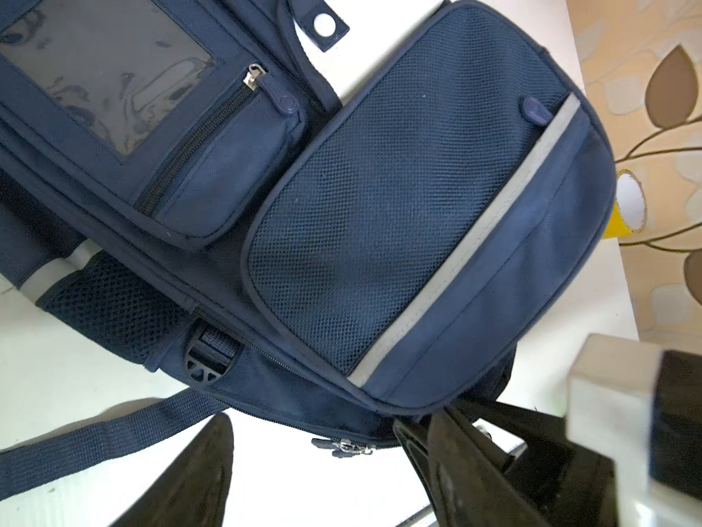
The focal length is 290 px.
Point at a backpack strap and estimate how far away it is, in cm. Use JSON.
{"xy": [24, 467], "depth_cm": 17.5}
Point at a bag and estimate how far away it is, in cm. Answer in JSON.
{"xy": [331, 262], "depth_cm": 15.9}
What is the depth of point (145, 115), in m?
0.155
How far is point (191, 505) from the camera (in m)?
0.068
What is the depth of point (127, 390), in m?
0.201
